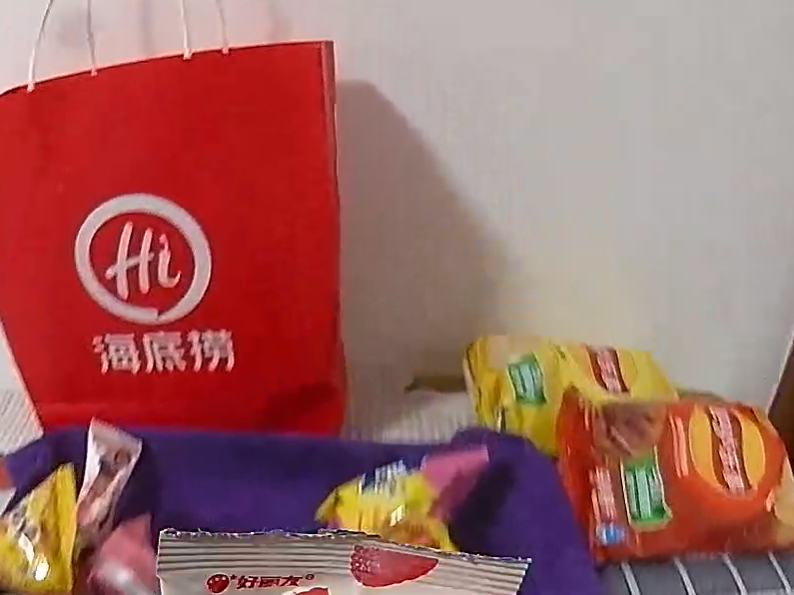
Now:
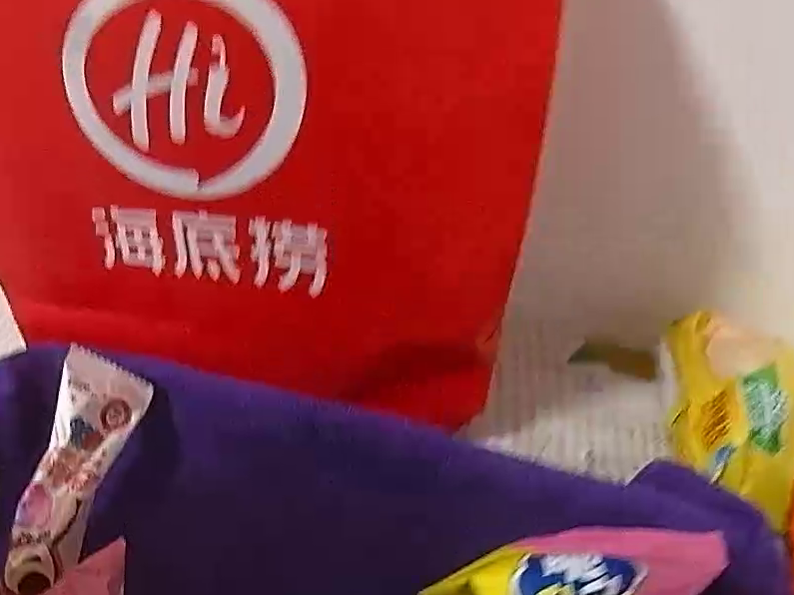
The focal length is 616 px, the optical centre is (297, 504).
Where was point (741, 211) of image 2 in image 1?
[501, 259]
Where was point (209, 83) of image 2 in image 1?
[159, 259]
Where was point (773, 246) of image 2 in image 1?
[532, 276]
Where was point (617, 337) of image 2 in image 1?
[437, 369]
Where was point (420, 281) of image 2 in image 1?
[286, 350]
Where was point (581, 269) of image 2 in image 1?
[401, 328]
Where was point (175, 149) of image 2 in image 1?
[143, 297]
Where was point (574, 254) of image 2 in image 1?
[394, 319]
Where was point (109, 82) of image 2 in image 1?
[103, 263]
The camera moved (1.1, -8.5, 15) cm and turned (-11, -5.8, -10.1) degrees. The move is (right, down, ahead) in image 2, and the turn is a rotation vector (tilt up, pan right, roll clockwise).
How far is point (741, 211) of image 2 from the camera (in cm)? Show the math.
Same point in image 1: (501, 259)
Lens distortion: too large to triangulate
Depth ~ 23.2 cm
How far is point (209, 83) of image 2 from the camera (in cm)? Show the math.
Same point in image 1: (159, 259)
Lens distortion: too large to triangulate
Depth ~ 15.3 cm
